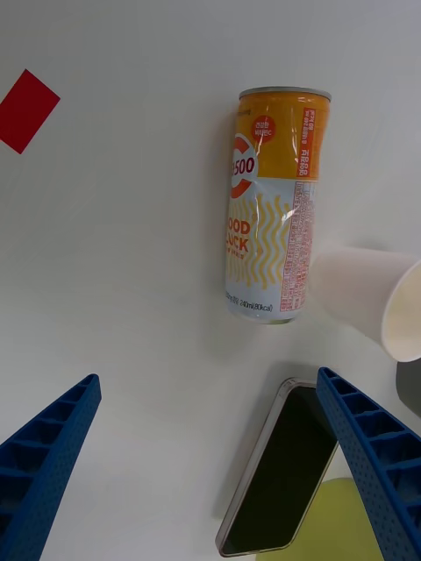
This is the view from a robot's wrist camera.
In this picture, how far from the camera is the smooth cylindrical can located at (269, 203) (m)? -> It's 0.192 meters away.
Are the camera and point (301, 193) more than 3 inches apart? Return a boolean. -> True
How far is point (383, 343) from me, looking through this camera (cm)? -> It's about 21.0 centimeters away.
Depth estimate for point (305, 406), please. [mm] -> 262 millimeters or so.
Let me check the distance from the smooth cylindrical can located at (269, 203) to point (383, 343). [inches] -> The distance is about 4.4 inches.
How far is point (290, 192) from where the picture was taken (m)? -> It's about 0.189 meters away.
